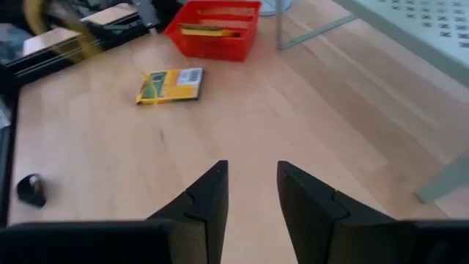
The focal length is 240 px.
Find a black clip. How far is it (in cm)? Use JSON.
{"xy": [31, 188], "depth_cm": 33.2}
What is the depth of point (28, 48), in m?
0.56
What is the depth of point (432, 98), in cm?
32.7
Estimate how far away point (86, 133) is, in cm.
38.7
